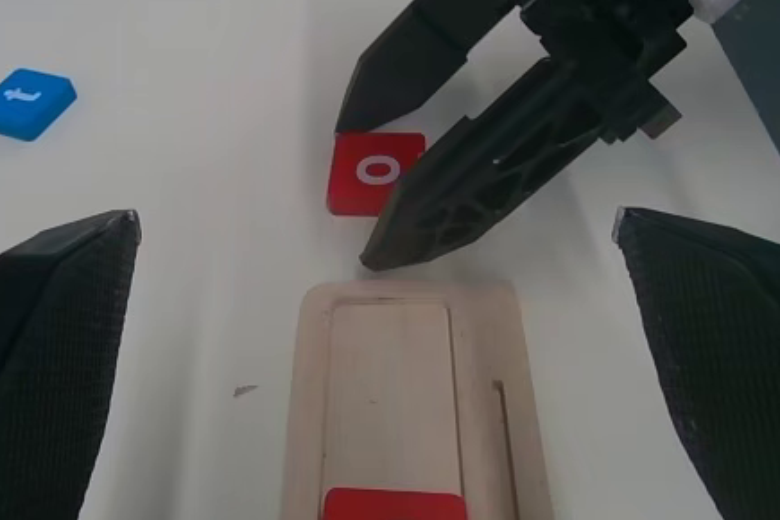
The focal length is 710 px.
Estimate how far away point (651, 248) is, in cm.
9.5
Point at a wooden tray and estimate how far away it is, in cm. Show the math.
Pixel: (404, 424)
Edge pixels: (287, 438), (538, 438)
Span in pixels = 538 - 287 = 251 px
Actual span ~ 6.7 cm
Depth = focal length * actual span / span in pixels = 710 * 6.7 / 251 = 19.0 cm
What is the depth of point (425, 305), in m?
0.217
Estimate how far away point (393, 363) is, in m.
0.204
